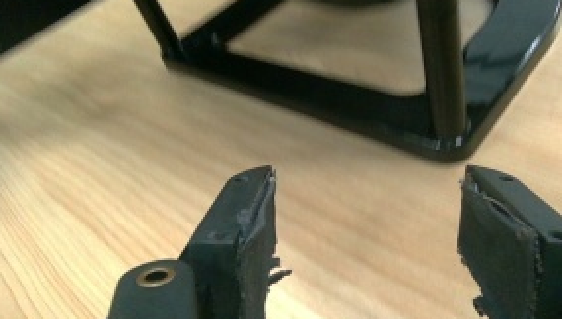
Query: Give the 3D distance separating the spot at pixel 495,282 and the spot at pixel 28,304. Report lengths in mm. Digits only.
Result: 233
Query: Give the 3D distance separating the spot at pixel 338,99 and the spot at pixel 499,4. Report lengths in mm. Digits only.
Result: 121
Query: Give the 3D distance separating the spot at pixel 95,10 and the spot at pixel 40,225. Report lengths in mm. Digits only.
Result: 349
